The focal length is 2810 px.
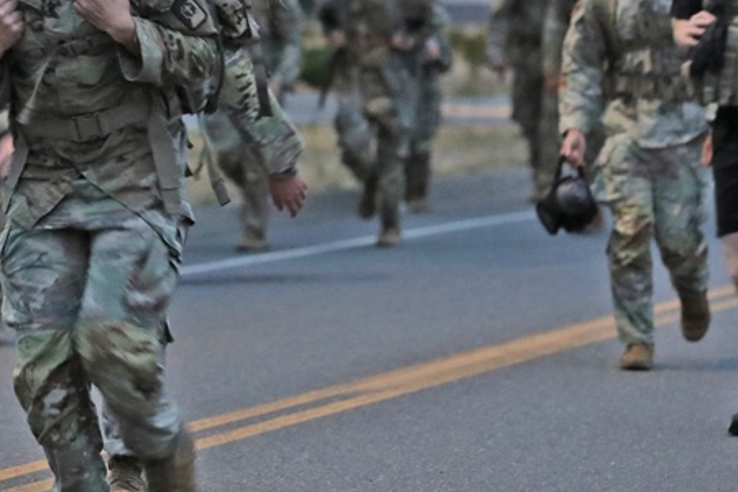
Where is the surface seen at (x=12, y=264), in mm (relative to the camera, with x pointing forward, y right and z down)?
(6736, -858, 44)

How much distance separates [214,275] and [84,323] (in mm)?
7951

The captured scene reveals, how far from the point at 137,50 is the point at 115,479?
1.57 metres

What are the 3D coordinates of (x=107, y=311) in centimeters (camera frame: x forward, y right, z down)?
(661, -62, 16)

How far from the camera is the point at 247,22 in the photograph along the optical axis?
22.8 feet

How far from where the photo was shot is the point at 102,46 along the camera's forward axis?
6651mm

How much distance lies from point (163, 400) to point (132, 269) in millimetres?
321

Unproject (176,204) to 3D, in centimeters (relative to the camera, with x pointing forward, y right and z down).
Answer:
(681, -47, -10)

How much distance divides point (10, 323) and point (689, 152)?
4.37m

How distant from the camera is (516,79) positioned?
62.5ft

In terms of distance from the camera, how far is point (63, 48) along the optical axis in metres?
6.63

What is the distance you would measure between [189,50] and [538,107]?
40.0ft

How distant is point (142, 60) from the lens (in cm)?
654

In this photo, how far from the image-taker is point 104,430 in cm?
783

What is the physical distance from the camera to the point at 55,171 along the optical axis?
22.1 feet

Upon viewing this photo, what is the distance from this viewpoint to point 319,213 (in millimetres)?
18263

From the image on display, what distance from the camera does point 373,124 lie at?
1669 cm

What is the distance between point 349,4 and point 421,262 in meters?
2.59
